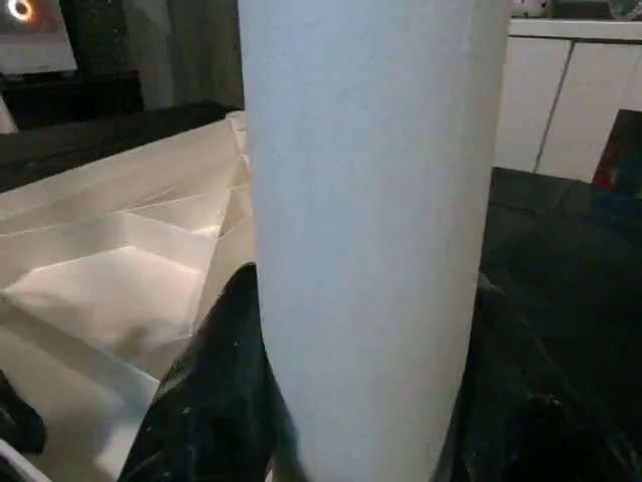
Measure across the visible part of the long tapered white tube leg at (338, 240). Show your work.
True size ~ 3.8 cm
Edges: (258, 240), (480, 240)
Apparent size = 480 - 258 = 222 px
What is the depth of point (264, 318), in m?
0.074
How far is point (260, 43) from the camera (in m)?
0.056
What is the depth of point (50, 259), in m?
0.287
